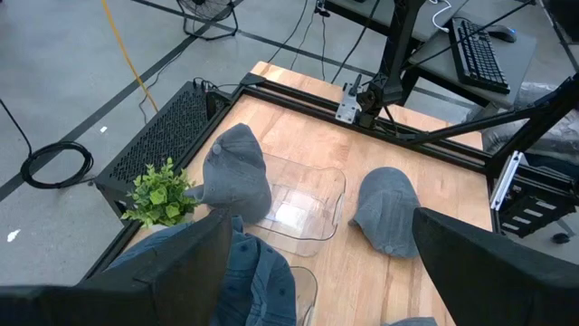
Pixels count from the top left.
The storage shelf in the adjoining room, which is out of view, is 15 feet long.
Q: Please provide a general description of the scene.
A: The view looks down on a light-coloured work surface that holds several caps, a clear plastic item and a green plant. Black metal framing borders the surface, and the dark fingers of a gripper reach in from the bottom of the view. A grey floor with cables, a fan and a side table with computer accessories are visible in the background.
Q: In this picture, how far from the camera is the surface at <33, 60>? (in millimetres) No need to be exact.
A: 2115 mm
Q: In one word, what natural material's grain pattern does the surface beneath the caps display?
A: Wood
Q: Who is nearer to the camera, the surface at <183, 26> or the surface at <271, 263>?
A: The surface at <271, 263>
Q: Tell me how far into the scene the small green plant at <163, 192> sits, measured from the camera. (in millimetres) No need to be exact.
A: 456 mm
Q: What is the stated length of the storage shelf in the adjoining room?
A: 15 feet
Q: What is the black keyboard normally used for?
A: It is normally used for typing text and commands into a computer.
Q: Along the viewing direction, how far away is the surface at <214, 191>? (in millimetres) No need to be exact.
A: 445 mm
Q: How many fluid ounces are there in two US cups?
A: There are 16 US fluid ounces in two US cups.
